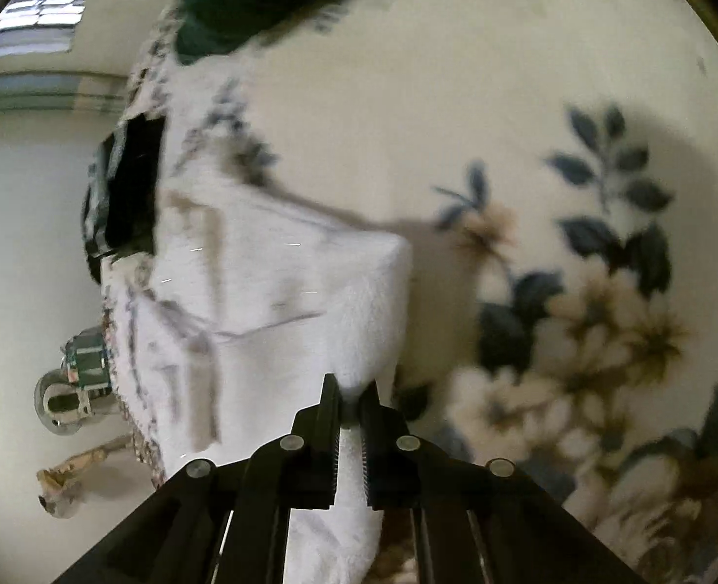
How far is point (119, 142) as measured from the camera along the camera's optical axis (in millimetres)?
351

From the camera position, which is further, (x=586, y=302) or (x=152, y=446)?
(x=152, y=446)

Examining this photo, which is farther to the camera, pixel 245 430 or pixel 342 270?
pixel 245 430

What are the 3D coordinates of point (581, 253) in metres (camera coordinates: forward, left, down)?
(0.109, -0.101, -0.018)

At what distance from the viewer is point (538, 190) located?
0.390 ft

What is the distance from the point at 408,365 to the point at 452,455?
0.059 meters

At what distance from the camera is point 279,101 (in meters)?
0.214

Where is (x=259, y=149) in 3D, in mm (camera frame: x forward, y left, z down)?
(230, 85, -124)

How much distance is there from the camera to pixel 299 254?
18.3 centimetres

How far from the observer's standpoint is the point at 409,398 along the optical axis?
162 mm

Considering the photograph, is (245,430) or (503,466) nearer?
(503,466)

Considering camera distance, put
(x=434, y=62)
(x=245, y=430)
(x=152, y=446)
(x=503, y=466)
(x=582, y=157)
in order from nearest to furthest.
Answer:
(x=503, y=466), (x=582, y=157), (x=434, y=62), (x=245, y=430), (x=152, y=446)

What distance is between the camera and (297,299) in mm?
187

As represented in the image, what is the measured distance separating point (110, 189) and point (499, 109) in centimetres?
54.8

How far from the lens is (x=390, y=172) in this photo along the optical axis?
16.3cm

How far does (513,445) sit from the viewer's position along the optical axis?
128mm

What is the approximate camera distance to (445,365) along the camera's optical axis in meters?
0.150

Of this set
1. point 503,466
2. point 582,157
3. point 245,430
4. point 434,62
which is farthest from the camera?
point 245,430

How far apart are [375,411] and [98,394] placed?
2323mm

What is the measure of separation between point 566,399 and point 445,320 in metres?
0.076

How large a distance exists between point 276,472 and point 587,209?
6.16 inches

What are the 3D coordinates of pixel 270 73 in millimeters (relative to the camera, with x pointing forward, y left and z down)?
(220, 81, -207)

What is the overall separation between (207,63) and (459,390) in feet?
1.649
